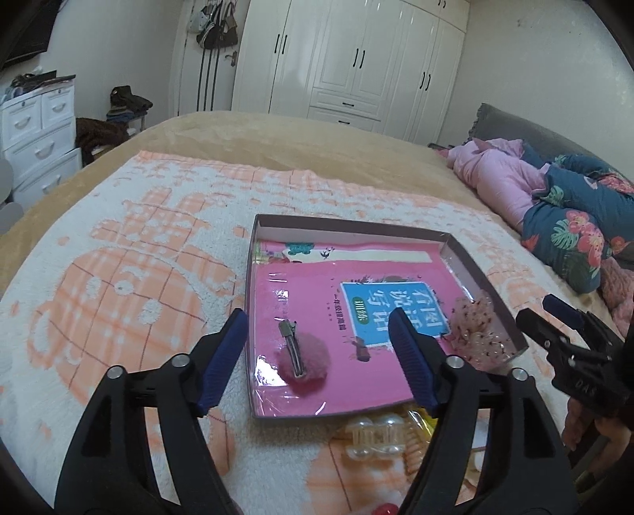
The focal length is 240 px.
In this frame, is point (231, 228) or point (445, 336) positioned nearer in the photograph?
point (445, 336)

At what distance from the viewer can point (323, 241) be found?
322 mm

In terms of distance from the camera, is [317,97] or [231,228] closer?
[231,228]

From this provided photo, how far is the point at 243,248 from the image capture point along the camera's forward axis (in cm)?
28.7

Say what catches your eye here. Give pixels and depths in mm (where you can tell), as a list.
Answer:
- pink pom-pom hair clip (303, 358): 166 mm
- shallow box (487, 277)

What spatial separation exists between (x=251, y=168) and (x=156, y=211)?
0.240 m

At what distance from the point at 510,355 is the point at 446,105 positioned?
3.036 m

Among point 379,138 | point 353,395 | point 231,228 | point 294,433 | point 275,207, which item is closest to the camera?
point 294,433

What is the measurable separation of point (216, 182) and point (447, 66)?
3013mm

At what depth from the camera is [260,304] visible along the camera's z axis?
0.746 ft

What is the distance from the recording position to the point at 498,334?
0.211 meters

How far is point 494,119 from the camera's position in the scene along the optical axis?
4.600ft

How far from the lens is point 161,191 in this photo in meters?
0.351

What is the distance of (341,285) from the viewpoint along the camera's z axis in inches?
10.59

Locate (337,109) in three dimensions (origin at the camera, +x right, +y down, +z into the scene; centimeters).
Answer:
(21.6, -148.2, 222.9)

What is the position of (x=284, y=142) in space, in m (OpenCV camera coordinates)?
(-0.108, -0.367, 0.754)

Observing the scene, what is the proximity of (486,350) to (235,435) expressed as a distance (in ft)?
0.772

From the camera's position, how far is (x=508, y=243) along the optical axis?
1.629ft
